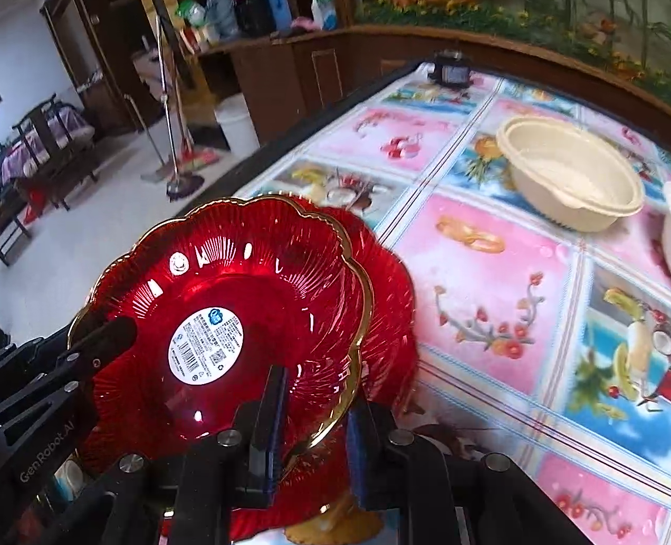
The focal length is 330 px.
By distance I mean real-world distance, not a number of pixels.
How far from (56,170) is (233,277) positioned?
3139 mm

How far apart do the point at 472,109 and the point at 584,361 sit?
352mm

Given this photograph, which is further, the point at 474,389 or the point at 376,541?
the point at 474,389

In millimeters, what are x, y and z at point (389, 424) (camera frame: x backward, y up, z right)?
(-85, -43, 16)

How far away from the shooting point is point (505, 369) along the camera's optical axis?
16.0 centimetres

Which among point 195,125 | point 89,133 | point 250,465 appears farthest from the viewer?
point 89,133

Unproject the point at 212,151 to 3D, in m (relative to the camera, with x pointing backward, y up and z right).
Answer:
(-2.027, 0.854, -0.836)

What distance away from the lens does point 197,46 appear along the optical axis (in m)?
1.405

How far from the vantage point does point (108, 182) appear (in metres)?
2.200

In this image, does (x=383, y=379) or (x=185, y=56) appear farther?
(x=185, y=56)

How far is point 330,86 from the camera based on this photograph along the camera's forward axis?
131.6 centimetres

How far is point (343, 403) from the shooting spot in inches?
3.84

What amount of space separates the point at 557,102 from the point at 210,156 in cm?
203.2

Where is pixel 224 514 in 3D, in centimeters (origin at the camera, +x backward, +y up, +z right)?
(-5.0, -4.9, -2.2)

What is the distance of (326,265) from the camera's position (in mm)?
155

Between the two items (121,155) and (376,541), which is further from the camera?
(121,155)

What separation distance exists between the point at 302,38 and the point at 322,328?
1.431m

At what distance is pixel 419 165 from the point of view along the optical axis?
29.1 centimetres

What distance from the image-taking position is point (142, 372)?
0.148m

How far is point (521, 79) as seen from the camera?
1.458ft

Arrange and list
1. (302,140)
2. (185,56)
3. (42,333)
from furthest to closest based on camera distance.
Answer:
(185,56)
(42,333)
(302,140)

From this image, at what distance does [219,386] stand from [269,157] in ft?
0.889

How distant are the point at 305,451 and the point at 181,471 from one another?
4.2cm
